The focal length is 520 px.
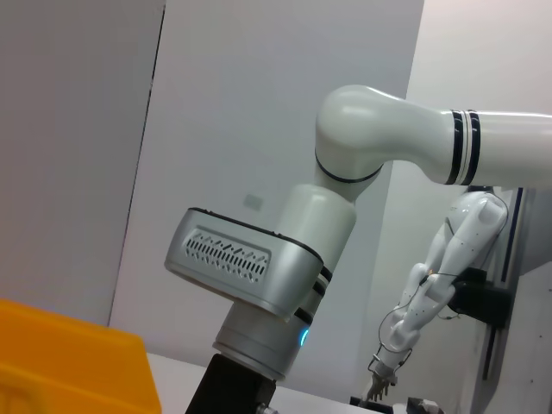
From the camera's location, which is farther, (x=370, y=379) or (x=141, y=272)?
(x=370, y=379)

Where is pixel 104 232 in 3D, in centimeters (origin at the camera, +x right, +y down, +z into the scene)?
(-24.8, 3.4, 79.2)

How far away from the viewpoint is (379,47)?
2.628 ft

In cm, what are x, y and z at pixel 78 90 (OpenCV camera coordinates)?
(-23.9, -14.8, 65.9)

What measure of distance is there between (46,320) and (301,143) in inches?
17.88

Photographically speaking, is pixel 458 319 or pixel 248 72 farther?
pixel 458 319

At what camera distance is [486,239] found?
188.4cm

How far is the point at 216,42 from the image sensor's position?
33.00 inches

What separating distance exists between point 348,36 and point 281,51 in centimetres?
10.4

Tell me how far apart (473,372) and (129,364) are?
6.430 ft

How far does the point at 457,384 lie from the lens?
254.9cm

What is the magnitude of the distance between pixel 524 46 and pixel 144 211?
253.1 centimetres

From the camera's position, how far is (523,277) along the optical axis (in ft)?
6.417

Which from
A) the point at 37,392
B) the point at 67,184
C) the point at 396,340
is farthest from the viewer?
the point at 396,340

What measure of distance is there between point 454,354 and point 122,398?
236.5 cm

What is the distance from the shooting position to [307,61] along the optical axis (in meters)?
0.817

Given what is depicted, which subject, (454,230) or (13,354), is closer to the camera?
(13,354)

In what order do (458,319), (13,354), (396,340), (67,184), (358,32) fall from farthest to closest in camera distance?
(458,319), (396,340), (358,32), (67,184), (13,354)

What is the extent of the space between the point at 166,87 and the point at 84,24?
8.35 inches

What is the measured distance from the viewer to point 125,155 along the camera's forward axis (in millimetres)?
814

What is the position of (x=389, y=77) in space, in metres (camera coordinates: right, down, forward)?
(0.180, -0.200, 0.799)

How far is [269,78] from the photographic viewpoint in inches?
32.48

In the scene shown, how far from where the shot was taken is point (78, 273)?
0.739m
